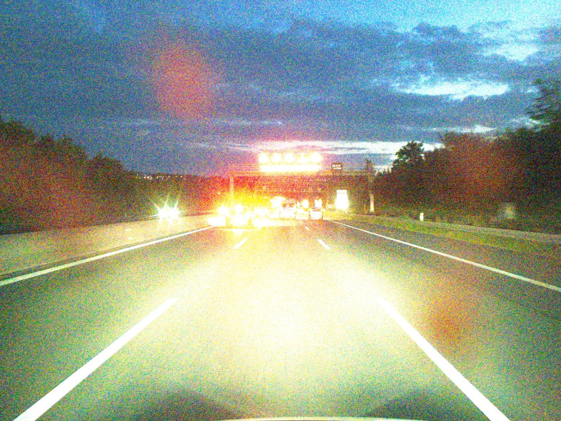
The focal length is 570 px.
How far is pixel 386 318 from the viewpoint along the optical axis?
7833 millimetres

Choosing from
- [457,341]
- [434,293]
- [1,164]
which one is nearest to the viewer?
[457,341]

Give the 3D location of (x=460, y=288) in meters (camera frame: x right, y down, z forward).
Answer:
(3.49, 1.44, 10.84)

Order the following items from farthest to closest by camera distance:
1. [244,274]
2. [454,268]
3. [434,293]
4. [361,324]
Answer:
[454,268] > [244,274] > [434,293] > [361,324]

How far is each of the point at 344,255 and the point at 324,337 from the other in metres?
11.3

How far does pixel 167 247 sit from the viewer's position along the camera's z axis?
2045cm

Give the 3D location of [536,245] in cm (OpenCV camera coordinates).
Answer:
(971, 125, 2120)

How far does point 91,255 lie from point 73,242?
66 centimetres

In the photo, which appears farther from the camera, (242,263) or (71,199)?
(71,199)

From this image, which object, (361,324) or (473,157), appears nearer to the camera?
(361,324)

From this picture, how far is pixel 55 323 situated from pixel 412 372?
14.8 ft

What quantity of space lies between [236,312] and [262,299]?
121 centimetres

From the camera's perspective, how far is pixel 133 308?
851 centimetres

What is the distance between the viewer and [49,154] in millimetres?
71352

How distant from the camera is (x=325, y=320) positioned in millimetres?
7627

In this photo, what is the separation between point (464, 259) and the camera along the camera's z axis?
17016mm

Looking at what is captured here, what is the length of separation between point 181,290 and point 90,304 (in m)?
1.91

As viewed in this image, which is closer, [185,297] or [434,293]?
[185,297]

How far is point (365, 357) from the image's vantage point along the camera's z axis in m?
5.80

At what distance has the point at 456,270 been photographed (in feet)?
46.1

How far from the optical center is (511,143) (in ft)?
119

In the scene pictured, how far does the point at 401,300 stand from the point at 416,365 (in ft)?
12.7

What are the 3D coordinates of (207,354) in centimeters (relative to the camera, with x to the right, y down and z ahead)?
(-76, 141, 587)
